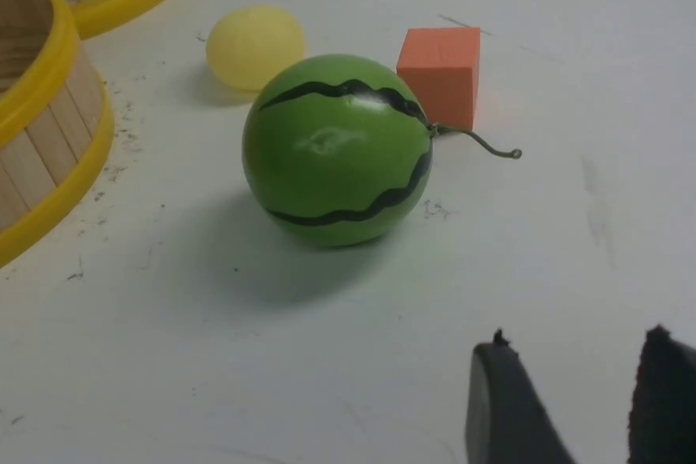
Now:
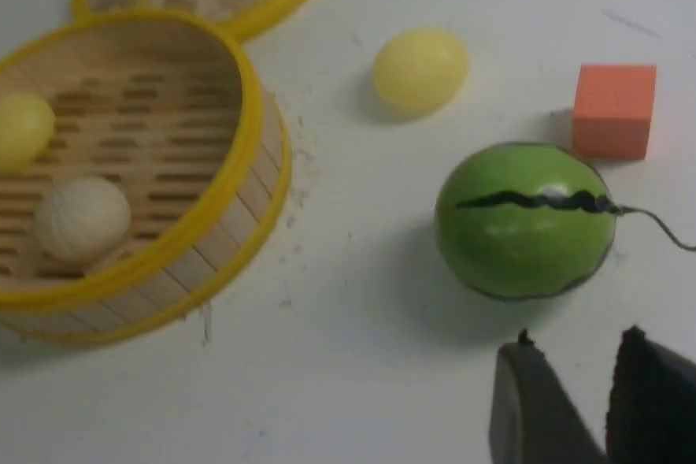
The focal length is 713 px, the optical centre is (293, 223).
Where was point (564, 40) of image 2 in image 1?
[403, 37]
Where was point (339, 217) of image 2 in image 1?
[154, 185]
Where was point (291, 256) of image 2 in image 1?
[93, 222]
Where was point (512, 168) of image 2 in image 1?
[319, 69]
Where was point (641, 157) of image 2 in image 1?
[468, 123]
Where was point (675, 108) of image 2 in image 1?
[506, 85]
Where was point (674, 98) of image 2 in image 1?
[505, 78]
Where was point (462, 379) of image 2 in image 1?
[266, 332]
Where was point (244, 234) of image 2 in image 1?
[36, 188]
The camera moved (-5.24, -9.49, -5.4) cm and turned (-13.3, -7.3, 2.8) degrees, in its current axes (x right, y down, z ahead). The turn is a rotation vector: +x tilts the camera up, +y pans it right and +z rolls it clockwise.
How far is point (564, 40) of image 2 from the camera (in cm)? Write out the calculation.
In image 1: (403, 37)
Lens distortion: small
Without the rotation = (403, 37) rotated by (13.3, 7.3, -2.8) degrees = (500, -172)
Parallax in y = -172 - 40 = -212 px
Pixels from centre = -172 - 223 = -395 px
Depth = (focal length × move down - pixels from centre × move ahead) / parallax = (713 × (-9.49) - (-395) × (-5.4)) / (-212) = (-6766.37 - 2133) / (-212) = -8899.37 / (-212) = 42.0 cm
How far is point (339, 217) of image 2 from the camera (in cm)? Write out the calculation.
In image 1: (154, 185)
Lens distortion: small
Without the rotation = (154, 185) rotated by (13.3, 7.3, -2.8) degrees = (237, 21)
Parallax in y = 21 - 217 = -196 px
Pixels from centre = 21 - 223 = -202 px
Depth = (focal length × move down - pixels from centre × move ahead) / parallax = (713 × (-9.49) - (-202) × (-5.4)) / (-196) = (-6766.37 - 1090.8) / (-196) = -7857.17 / (-196) = 40.1 cm
